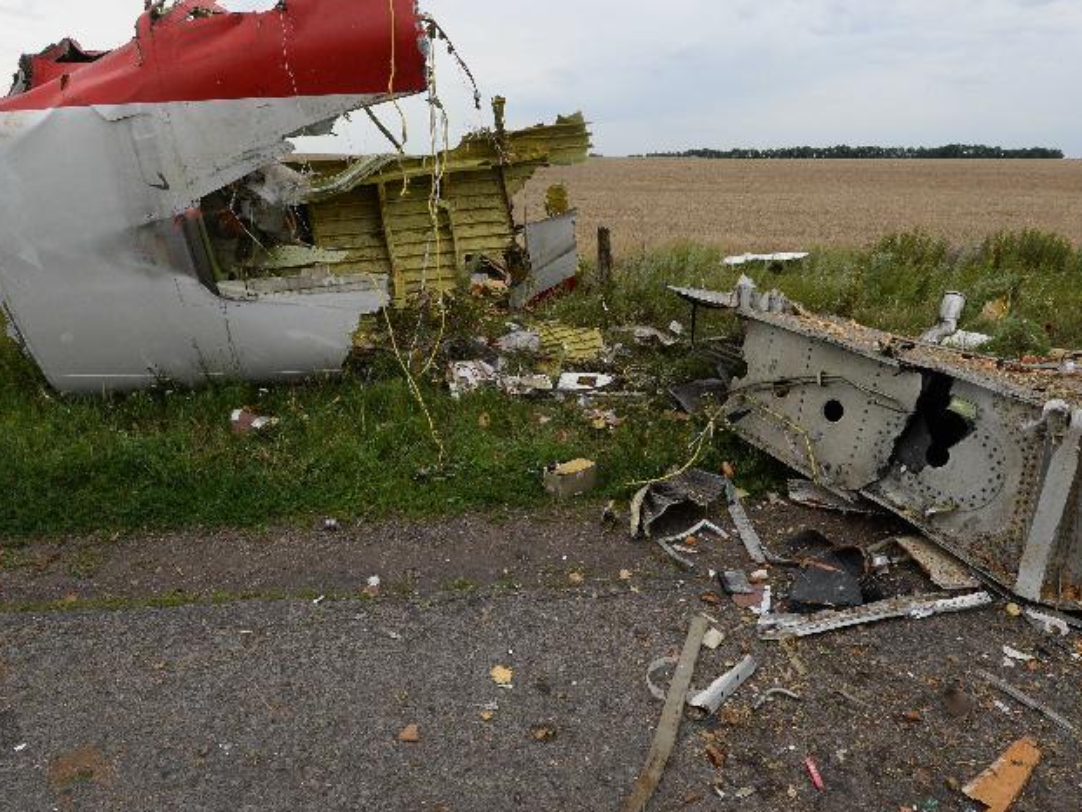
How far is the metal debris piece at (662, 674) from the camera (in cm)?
368.2
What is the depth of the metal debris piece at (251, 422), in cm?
602.5
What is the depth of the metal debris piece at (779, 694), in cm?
354.3
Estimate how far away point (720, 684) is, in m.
3.56
